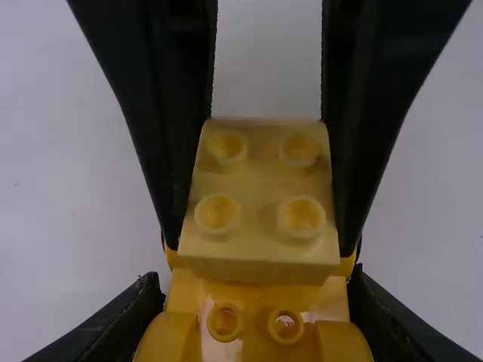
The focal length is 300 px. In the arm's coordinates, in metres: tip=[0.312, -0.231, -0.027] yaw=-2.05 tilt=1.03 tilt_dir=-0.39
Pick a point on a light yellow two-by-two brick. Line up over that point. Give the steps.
Light yellow two-by-two brick: at (259, 185)
Spot straight below the gripper: (249, 290)
Error right in the image ≈ 0.008 m
Error up in the image ≈ 0.014 m
Image right, in the arm's axes = (cos(yaw), sin(yaw)) = (cos(-2.05), sin(-2.05)) = (-0.461, -0.887)
Image up, in the arm's axes = (-sin(yaw), cos(yaw)) = (0.887, -0.461)
Move = error right × image right + error up × image up = 0.008 × (-0.461, -0.887) + 0.014 × (0.887, -0.461) = (0.009, -0.014) m
Target = tip + move = (0.312, -0.231) + (0.009, -0.014) = (0.321, -0.245) m
Length of the move = √(0.009² + (-0.014)²) = 0.017 m
Lined up already (within 0.02 m)? 0.017 < 0.02, so yes
